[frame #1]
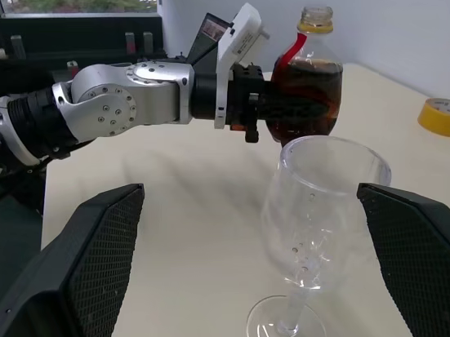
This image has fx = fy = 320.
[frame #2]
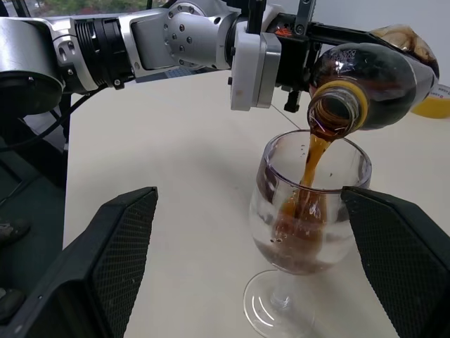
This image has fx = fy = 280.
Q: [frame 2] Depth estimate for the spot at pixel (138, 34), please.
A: 237 millimetres.
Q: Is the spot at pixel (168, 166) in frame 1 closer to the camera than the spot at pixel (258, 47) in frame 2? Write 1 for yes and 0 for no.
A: 0
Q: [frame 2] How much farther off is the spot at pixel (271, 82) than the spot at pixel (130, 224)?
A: 109 millimetres.
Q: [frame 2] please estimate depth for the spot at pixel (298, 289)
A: 254 millimetres.
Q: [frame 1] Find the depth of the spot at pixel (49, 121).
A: 284 millimetres.
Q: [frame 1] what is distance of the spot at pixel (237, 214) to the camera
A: 374 millimetres.
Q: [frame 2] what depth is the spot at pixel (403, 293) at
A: 69 millimetres.
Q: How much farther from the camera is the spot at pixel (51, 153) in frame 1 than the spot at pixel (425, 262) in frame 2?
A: 240 millimetres.
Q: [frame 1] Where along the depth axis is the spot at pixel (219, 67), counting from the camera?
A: 295 millimetres.
